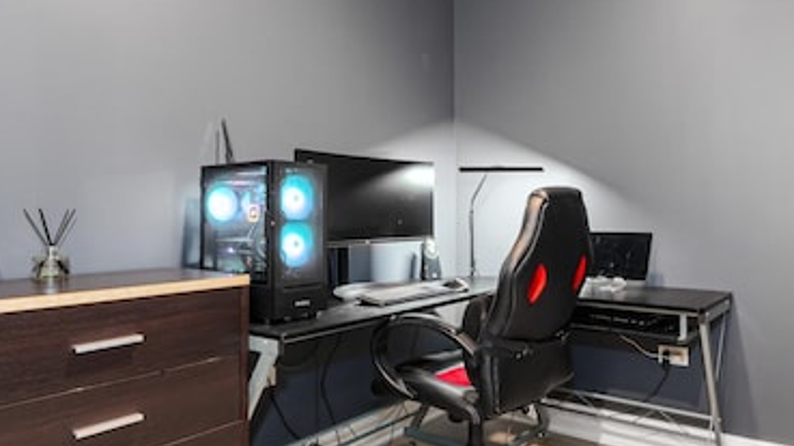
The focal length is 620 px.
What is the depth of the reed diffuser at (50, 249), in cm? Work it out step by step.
Edges: (42, 208), (42, 281)
Physical size ≈ 21.3 cm
Size in the image = 281 - 208 = 73 px
Depth = focal length * physical size / size in the image = 620 * 21.3 / 73 = 180.9 cm
